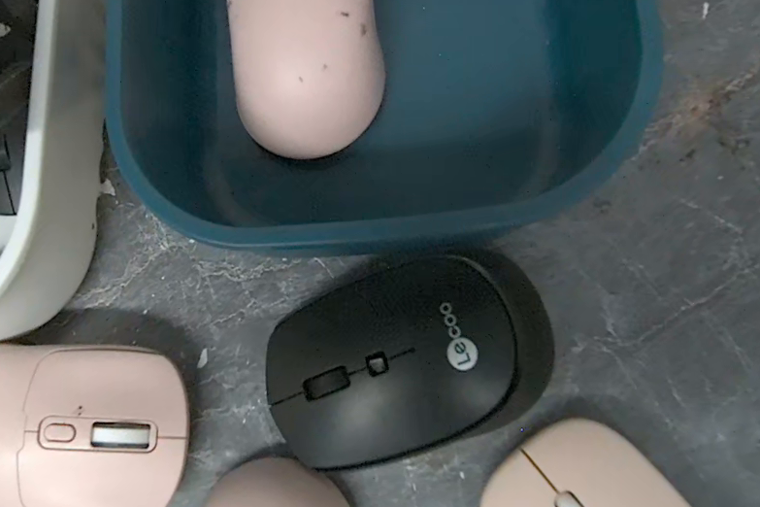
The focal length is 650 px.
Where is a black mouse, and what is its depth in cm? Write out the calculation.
Location: (413, 356)
Edge pixels: (268, 397), (545, 314)
Apparent span = √((545 − 268)² + (397 − 314)²) = 289 px
Real span ≈ 9.7 cm
Distance from the camera = focal length × real span / apparent span = 650 × 9.7 / 289 = 21.8 cm
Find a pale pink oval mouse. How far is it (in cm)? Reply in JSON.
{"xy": [50, 429], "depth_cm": 21.9}
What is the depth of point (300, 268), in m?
0.25
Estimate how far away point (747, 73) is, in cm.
23.9
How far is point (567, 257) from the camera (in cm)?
23.6
